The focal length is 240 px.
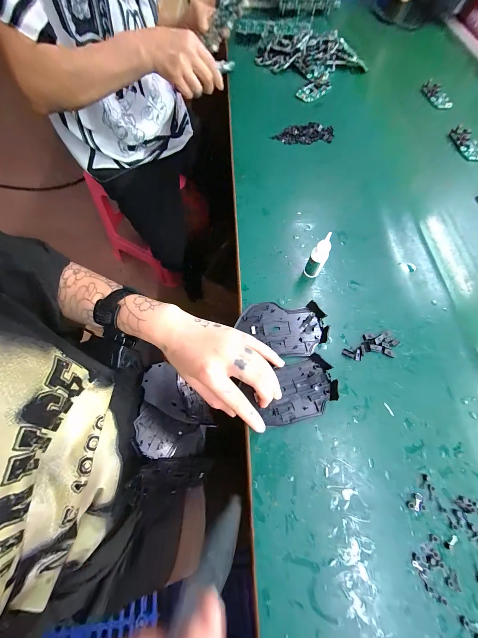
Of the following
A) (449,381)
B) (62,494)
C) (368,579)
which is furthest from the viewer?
(449,381)

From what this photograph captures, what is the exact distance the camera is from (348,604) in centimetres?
21.0

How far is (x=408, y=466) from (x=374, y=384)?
3.42 inches

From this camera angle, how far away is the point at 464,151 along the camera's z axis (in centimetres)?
49.4

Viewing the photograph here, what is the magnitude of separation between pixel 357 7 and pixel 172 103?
27.32 inches

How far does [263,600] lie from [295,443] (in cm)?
12.8

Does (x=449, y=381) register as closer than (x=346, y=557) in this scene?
No

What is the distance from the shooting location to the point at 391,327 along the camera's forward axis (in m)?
0.32

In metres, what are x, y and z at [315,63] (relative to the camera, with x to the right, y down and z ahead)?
(0.184, -0.612, 0.576)

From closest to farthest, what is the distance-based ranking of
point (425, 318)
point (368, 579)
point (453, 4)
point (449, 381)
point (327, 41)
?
point (368, 579), point (449, 381), point (425, 318), point (327, 41), point (453, 4)

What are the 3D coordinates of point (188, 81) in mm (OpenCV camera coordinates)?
(-96, -452, 457)

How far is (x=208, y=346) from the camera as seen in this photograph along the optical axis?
0.833ft

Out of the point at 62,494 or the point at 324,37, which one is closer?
the point at 62,494

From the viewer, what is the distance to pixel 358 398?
11.09 inches

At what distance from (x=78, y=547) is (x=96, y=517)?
30mm

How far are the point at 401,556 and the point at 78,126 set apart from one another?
0.97 m

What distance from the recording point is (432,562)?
0.730ft

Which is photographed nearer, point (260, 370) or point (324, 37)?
point (260, 370)

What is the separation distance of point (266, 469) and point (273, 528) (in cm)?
4.8

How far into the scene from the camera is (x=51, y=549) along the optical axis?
0.764 ft

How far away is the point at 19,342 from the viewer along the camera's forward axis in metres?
0.20

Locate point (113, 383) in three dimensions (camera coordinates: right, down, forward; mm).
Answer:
(-162, 83, 310)

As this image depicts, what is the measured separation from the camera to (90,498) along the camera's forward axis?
9.99 inches
